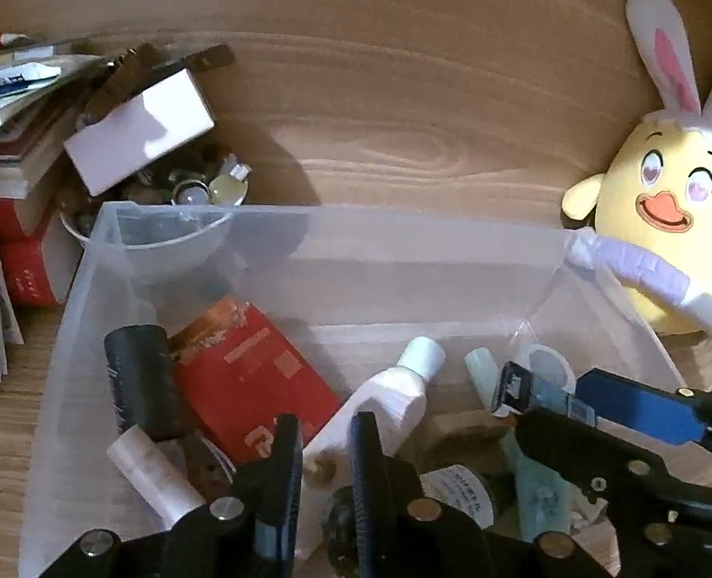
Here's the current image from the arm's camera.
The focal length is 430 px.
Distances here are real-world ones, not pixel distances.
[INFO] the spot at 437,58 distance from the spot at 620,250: 18.3 cm
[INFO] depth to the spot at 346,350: 23.0 cm
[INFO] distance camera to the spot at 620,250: 26.4 cm
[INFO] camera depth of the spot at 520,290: 25.7 cm
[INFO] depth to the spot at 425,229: 20.7 cm
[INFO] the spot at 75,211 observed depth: 19.0 cm
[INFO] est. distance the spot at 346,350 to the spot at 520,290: 11.7 cm
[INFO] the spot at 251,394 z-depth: 17.0 cm
